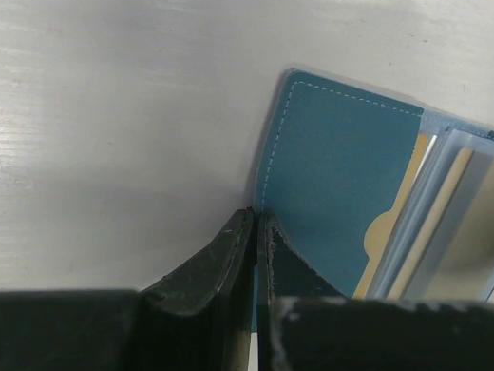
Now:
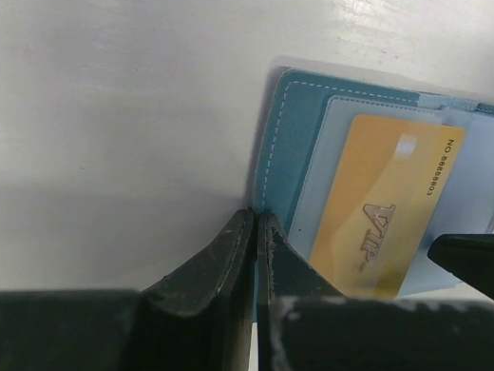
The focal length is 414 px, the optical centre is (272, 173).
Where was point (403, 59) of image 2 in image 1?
[433, 43]
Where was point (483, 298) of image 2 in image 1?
out of view
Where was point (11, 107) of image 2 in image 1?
[46, 84]
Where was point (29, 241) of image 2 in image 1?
[62, 209]
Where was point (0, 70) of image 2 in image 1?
[36, 50]
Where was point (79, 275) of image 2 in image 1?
[107, 245]
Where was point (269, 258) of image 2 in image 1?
on the gripper
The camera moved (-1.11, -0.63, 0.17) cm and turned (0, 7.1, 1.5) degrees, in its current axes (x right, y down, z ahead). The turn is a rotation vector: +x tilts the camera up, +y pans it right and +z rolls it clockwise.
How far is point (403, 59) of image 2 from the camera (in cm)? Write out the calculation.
Same point in image 1: (433, 43)
Lens distortion: small
With the camera's turn undone = (433, 43) rotated by (0, -7.1, -1.5) degrees = (373, 45)
Shift in x = 373 - 403 = -30 px
Pixels from centre = 373 - 272 = 101 px
Depth = (focal length * move right - pixels from centre * move ahead) / shift = (414 * (-1.11) - 101 * 0.17) / (-30) = (-459.54 - 17.17) / (-30) = -476.71 / (-30) = 15.9 cm
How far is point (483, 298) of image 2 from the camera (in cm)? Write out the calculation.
Same point in image 1: out of view, so can't triangulate
Estimated depth ~ 26.4 cm
